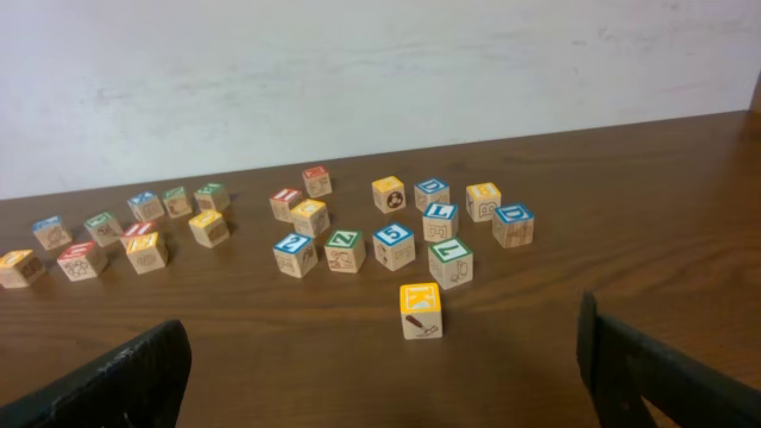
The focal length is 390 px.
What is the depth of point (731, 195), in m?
0.403
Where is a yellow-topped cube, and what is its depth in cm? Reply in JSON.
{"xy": [419, 295], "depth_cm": 29.8}
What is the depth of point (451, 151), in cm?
59.0
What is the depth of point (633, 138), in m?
0.546
